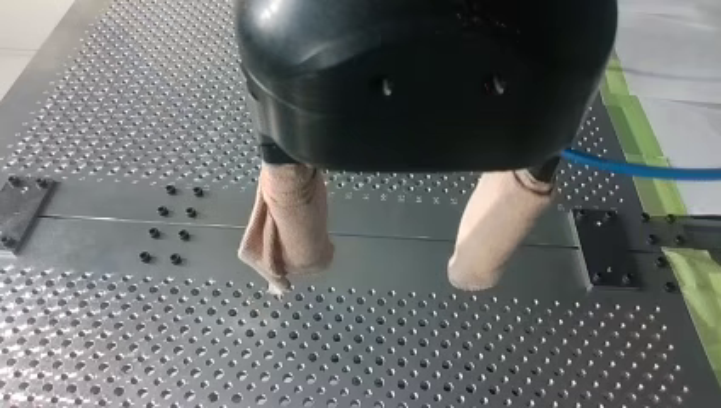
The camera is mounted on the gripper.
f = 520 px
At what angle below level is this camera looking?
Around 50°

